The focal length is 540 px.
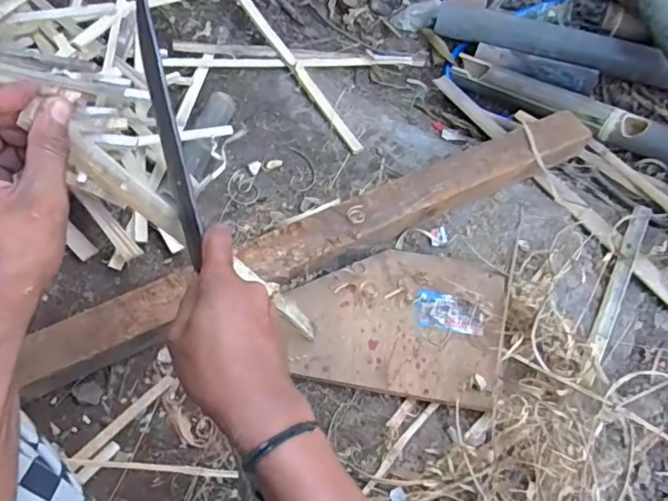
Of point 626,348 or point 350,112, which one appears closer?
point 626,348

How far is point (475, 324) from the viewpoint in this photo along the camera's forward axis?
0.74 metres

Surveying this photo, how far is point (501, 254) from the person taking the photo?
0.83 metres

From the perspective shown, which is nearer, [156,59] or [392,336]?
[156,59]

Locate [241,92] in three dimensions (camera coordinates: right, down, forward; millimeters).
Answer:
(-172, -293, 992)

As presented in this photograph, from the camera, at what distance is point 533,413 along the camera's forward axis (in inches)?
25.25

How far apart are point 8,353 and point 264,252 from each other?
489mm

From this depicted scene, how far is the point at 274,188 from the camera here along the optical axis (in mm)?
874

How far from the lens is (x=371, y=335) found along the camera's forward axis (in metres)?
0.73

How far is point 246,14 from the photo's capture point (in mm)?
1119

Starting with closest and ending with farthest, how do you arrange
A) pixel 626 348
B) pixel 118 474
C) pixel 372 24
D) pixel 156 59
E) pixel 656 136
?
pixel 156 59 < pixel 118 474 < pixel 626 348 < pixel 656 136 < pixel 372 24

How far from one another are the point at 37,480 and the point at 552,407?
21.49 inches

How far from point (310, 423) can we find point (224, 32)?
3.168ft

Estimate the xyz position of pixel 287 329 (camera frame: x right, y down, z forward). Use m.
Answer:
(-0.064, 0.108, 0.740)

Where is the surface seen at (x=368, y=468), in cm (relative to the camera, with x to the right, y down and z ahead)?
(4.1, 26.5, 65.9)

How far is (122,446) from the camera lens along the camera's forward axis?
0.66 metres

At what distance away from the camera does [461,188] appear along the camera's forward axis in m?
0.82

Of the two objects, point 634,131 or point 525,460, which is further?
point 634,131

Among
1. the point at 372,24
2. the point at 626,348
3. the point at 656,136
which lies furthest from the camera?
the point at 372,24

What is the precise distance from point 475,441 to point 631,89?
2.604 ft

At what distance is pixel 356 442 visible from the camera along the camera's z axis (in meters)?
0.67

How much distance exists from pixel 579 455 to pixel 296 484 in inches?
17.31

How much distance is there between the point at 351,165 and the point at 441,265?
23.8 centimetres
